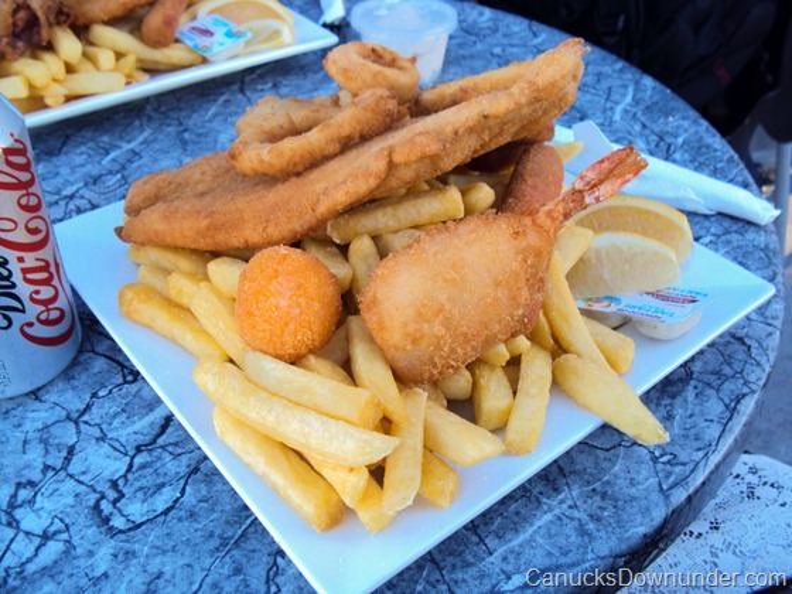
Of the breaded prawn and point (212, 170), the one nearer the lens is the breaded prawn.
The depth at the fried calamari ring near (318, 137) is 48.7 centimetres.
Between the white paper napkin near (669, 181) and point (286, 433), the one that comes first in depth is point (286, 433).
Between point (474, 303) and point (109, 157), the one closer to the camera is point (474, 303).
The actual distance between the white paper napkin near (669, 181) and the fried calamari ring near (318, 137) is close to 20.7 centimetres.
The distance of the breaded prawn near (475, 277) from point (286, 433) is about 9.4 centimetres.
From point (109, 157) to point (212, 170) it is 15.1 centimetres.
